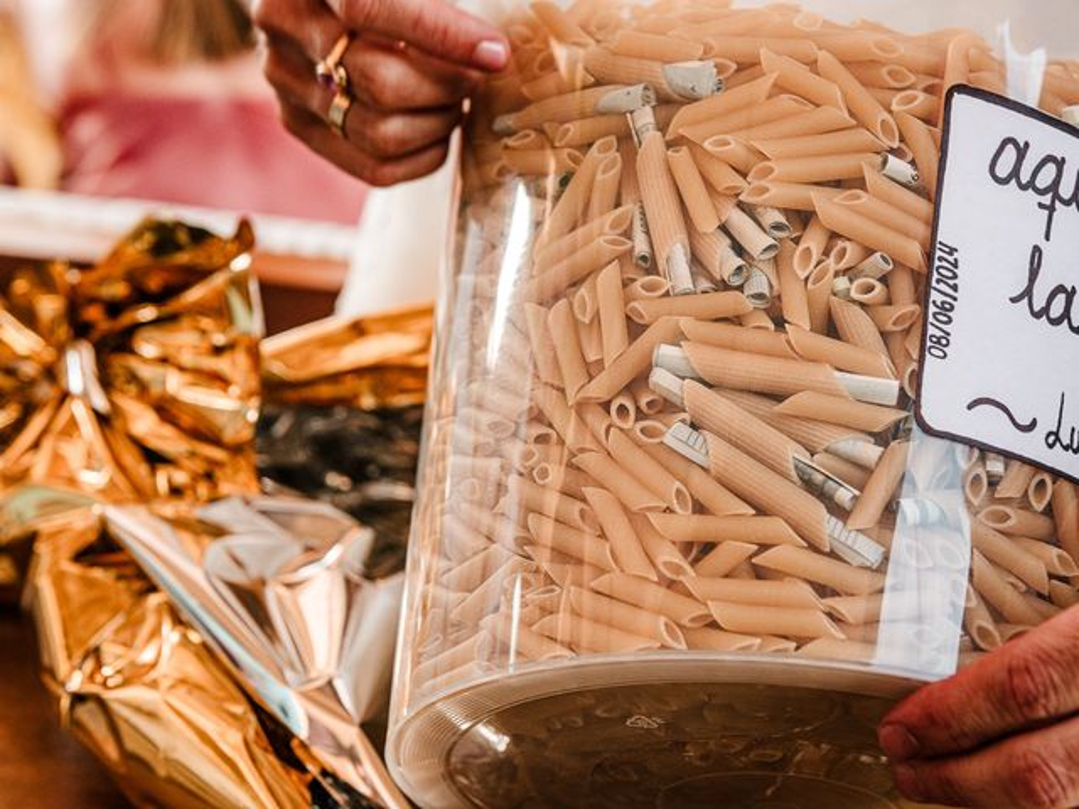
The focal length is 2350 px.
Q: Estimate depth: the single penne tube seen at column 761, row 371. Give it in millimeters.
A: 700 mm
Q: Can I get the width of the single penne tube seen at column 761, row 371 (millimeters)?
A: 10 mm
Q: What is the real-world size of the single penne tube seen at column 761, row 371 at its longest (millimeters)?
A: 50 mm
